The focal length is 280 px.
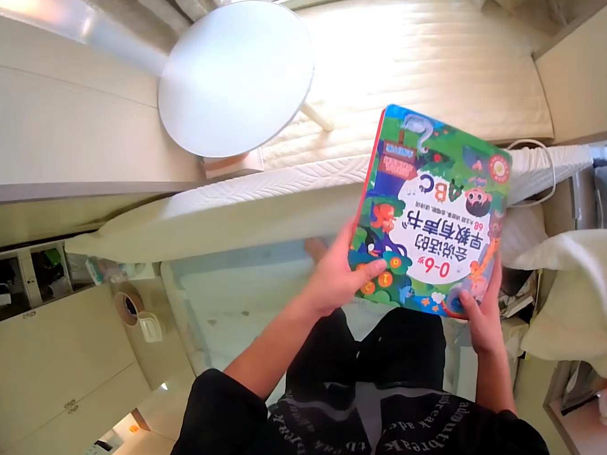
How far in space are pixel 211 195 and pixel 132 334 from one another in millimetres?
1980

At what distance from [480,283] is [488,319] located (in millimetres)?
61

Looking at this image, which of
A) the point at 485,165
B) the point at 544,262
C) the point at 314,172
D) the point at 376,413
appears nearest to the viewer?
the point at 376,413

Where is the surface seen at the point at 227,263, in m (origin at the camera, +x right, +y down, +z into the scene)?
(-0.375, 0.180, 1.344)

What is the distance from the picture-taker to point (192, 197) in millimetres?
609

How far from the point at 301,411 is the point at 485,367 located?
29.3 centimetres

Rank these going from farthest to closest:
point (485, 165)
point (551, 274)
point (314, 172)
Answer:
1. point (551, 274)
2. point (314, 172)
3. point (485, 165)

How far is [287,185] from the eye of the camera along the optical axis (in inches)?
22.14

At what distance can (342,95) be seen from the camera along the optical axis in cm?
76.1

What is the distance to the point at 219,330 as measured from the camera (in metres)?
1.43

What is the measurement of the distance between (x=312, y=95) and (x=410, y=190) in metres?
0.54

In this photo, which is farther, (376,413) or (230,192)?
(230,192)

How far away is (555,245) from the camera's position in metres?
0.65

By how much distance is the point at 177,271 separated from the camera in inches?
54.76

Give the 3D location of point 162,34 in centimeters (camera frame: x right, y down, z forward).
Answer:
(-38.4, -51.3, 54.9)

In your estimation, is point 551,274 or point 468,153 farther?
point 551,274

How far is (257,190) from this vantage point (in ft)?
1.88

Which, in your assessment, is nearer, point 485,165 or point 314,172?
point 485,165

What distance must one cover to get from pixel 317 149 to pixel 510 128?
0.63 meters

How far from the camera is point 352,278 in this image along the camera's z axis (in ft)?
1.17

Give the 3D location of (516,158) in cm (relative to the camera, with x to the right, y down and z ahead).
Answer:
(54.8, -17.0, 55.0)

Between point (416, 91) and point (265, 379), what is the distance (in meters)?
0.81

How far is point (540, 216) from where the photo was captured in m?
0.82
